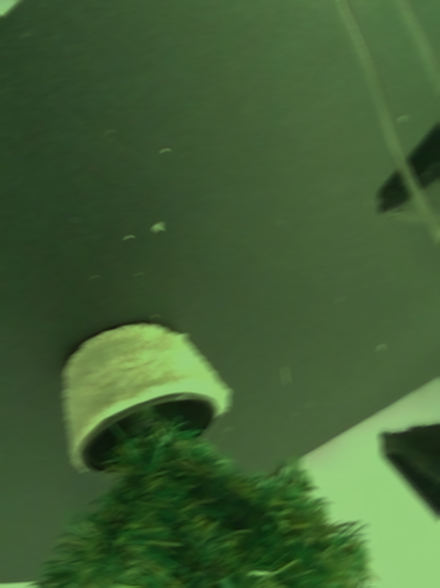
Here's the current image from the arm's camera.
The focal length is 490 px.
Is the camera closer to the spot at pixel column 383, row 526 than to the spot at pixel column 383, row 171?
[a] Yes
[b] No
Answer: [b]
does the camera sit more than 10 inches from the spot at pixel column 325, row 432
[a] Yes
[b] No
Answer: [a]
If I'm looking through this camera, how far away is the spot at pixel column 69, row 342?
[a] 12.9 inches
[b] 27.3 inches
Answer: [a]
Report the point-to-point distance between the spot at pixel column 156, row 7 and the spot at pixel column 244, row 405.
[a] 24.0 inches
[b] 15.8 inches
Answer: [b]
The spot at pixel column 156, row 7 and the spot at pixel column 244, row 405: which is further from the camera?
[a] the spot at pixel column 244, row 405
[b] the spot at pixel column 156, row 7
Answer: [a]
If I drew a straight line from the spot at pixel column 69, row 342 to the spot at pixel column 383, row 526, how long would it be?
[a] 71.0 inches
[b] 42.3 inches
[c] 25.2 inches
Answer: [c]
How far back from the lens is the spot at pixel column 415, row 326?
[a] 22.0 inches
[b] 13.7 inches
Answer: [a]
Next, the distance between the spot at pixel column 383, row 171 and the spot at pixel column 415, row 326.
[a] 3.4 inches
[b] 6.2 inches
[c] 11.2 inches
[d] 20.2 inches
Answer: [c]
